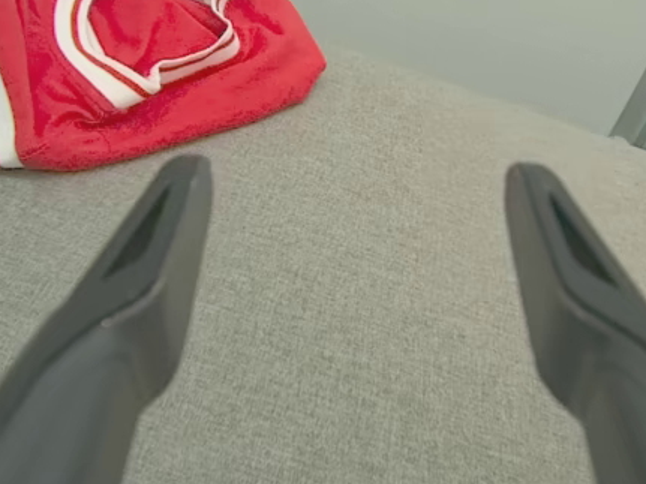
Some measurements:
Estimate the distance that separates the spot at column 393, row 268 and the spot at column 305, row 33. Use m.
0.180 m
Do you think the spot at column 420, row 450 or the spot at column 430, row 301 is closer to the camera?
the spot at column 420, row 450
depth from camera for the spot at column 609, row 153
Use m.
0.476 m
